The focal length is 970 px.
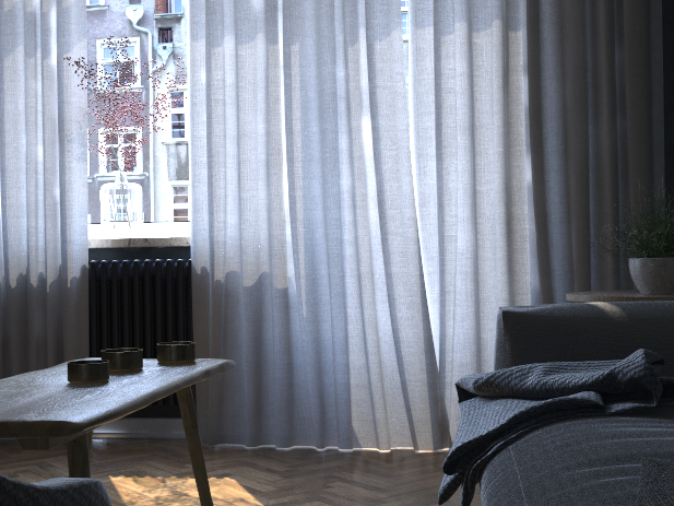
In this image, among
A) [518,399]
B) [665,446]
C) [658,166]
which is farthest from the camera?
[658,166]

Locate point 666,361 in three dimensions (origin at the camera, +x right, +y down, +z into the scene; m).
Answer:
(0.83, 0.27, 2.46)

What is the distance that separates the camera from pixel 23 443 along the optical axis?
1144 millimetres

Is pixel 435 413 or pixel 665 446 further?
pixel 435 413

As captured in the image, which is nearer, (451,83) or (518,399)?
(518,399)

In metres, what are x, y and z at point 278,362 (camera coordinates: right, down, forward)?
(-0.23, 0.42, 3.76)

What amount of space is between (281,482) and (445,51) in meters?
1.71

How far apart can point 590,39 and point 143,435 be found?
2388 mm

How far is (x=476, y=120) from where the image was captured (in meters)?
3.69

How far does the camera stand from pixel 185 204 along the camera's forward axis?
427 cm

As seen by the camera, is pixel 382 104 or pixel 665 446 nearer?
pixel 665 446

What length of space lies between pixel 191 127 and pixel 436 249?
42.9 inches

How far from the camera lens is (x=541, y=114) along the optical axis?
12.0 ft

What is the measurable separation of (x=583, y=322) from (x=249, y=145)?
5.64ft

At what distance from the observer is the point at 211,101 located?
12.5 feet

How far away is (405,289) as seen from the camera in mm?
3685

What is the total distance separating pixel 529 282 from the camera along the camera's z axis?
3660mm

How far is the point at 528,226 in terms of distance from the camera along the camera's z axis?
12.0 ft

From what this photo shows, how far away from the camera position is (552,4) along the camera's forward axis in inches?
146

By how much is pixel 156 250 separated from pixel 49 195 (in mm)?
494

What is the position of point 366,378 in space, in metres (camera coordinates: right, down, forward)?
(0.11, 0.48, 3.73)

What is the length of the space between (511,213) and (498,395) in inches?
60.7

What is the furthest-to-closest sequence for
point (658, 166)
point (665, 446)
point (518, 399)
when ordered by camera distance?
point (658, 166), point (518, 399), point (665, 446)
